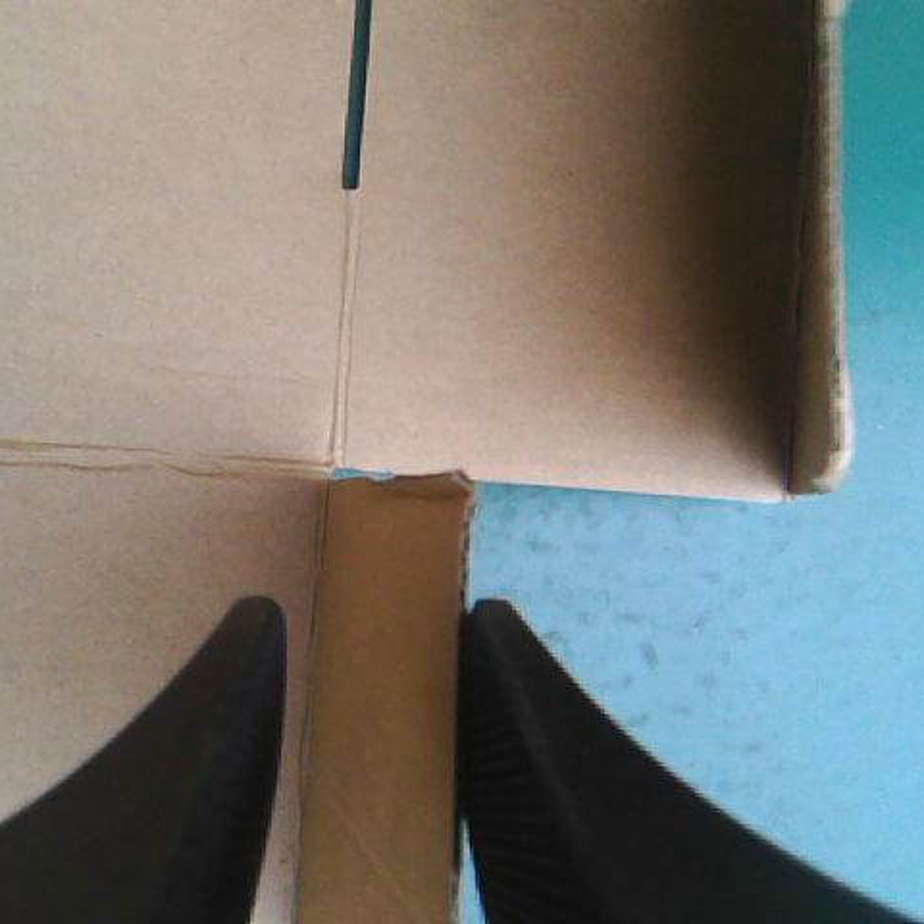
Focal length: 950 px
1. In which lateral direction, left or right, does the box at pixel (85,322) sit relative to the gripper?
left
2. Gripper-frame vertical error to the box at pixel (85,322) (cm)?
2.4 up
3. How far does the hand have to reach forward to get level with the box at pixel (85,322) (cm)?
8.1
